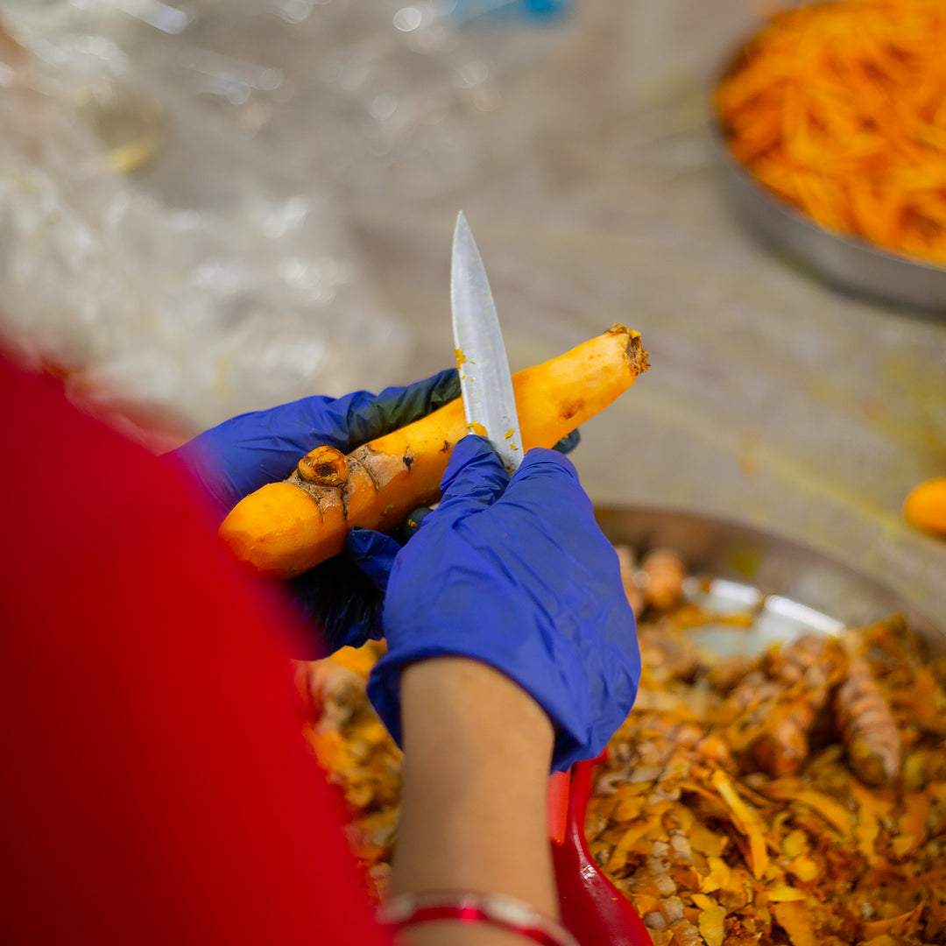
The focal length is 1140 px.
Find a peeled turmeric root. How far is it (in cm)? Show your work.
Pixel: (416, 461)
Edge pixels: (231, 547), (643, 351)
Apparent span = √((643 - 231)² + (547 - 351)²) = 456 px
Physical span ≈ 16.8 cm
Distance from the camera = focal length × physical span / apparent span = 1140 × 16.8 / 456 = 42.0 cm
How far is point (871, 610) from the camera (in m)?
0.502
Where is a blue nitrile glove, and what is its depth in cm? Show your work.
Pixel: (278, 456)
Edge pixels: (304, 399), (346, 643)
Apparent span = √((346 - 304)² + (643 - 399)²) = 248 px
Physical span ≈ 9.3 cm
Distance from the camera = focal length × physical span / apparent span = 1140 × 9.3 / 248 = 42.8 cm
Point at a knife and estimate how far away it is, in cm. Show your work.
Pixel: (488, 404)
Edge pixels: (460, 215), (564, 839)
Apparent span = √((564 - 460)² + (839 - 215)²) = 633 px
Physical span ≈ 22.5 cm
Distance from the camera = focal length × physical span / apparent span = 1140 × 22.5 / 633 = 40.5 cm
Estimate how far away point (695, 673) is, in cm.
48.8
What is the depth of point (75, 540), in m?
0.257
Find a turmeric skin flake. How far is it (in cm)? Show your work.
Pixel: (744, 822)
Edge pixels: (718, 769), (765, 874)
Apparent span = √((765 - 718)² + (874 - 769)²) = 115 px
Physical span ≈ 4.1 cm
Distance from the camera = focal length × physical span / apparent span = 1140 × 4.1 / 115 = 40.6 cm
